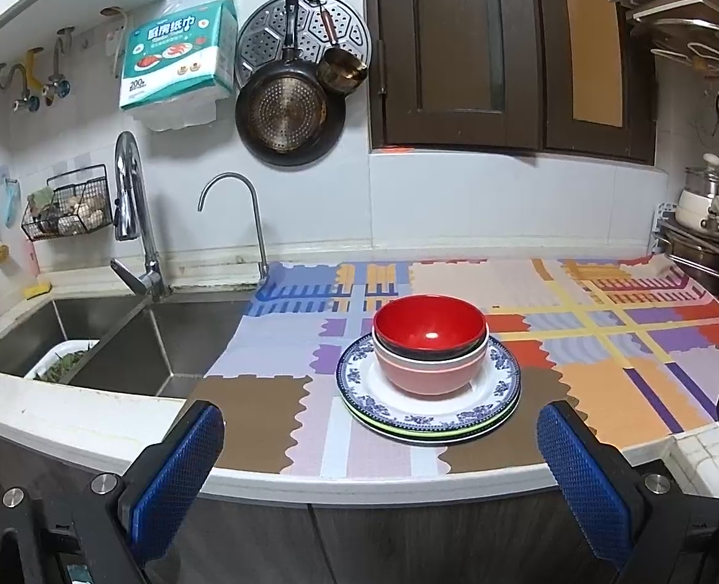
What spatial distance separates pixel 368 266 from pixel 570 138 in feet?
1.815

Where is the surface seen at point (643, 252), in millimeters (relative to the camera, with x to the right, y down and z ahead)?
(700, -100, 751)

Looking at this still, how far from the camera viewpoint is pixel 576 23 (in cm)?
61.2

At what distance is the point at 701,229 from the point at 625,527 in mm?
852

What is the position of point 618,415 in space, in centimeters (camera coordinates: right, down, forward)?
(28.7, 13.8, 33.7)

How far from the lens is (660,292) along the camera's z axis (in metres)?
0.604

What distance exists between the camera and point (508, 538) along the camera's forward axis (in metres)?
0.364

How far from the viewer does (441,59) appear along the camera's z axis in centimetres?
67.4

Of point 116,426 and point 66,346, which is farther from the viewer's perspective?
point 66,346

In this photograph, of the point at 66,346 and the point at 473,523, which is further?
the point at 66,346

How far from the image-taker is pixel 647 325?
49.9 centimetres

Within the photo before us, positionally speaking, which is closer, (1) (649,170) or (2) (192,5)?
(2) (192,5)

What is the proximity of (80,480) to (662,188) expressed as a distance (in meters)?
1.251

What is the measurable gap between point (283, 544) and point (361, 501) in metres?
0.153

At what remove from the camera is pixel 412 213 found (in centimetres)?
76.1

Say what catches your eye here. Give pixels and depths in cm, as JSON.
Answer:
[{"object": "steel sink", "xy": [137, 345], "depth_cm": 68.5}, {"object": "blue-patterned plate", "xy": [494, 401], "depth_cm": 36.0}, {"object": "tall faucet", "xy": [134, 221], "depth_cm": 51.5}, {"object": "red bowl", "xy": [430, 327], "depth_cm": 42.4}, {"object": "colourful mat", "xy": [633, 370], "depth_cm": 40.1}, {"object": "pink bowl", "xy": [427, 379], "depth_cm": 35.5}]

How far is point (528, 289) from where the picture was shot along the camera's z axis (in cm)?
65.4

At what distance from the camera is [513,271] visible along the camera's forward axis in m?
0.726
